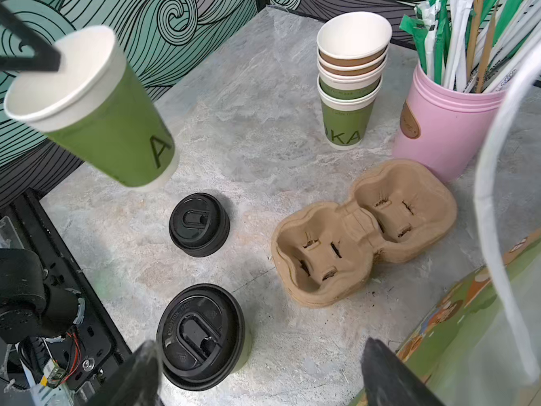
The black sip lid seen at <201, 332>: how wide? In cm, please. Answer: Something like 8.3cm.
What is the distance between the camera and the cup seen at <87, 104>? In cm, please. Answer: About 17.6cm from the camera.
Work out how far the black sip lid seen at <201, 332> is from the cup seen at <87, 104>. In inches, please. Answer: I get 7.8in.
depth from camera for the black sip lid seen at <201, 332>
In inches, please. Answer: 10.0in, roughly.
